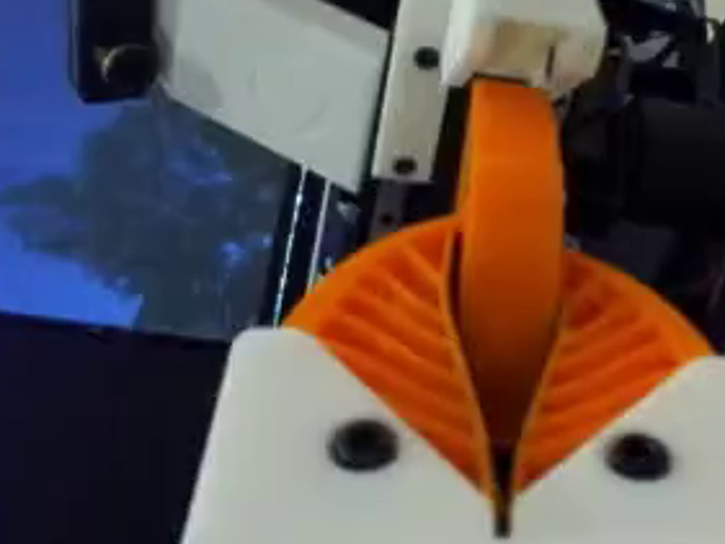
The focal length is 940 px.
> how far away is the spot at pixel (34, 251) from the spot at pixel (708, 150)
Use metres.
About 2.15 metres.
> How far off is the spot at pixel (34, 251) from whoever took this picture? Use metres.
Maybe 2.37 metres.
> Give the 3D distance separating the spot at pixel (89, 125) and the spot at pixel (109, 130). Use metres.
Estimated: 0.05 metres.
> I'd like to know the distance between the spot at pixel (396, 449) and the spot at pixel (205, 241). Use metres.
2.31 metres or so.
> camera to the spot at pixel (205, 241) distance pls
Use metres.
About 2.42 metres from the camera.
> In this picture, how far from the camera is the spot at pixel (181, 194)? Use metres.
Around 2.46 metres.
